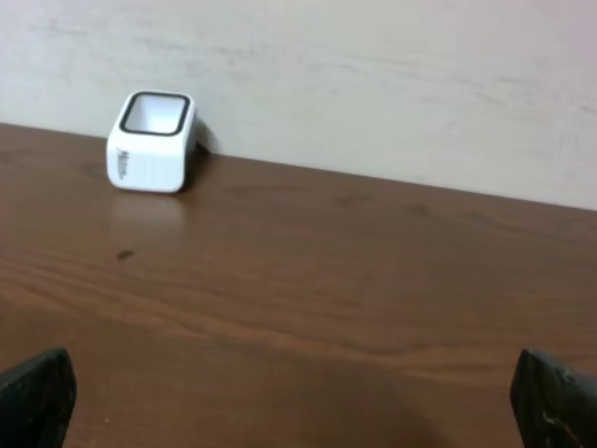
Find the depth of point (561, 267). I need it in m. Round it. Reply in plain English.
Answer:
Approximately 0.46 metres.
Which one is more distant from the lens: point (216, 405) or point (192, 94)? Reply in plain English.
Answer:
I think point (192, 94).
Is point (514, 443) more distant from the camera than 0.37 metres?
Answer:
No.
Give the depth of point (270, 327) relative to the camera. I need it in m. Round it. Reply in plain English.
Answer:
The depth is 0.34 metres.
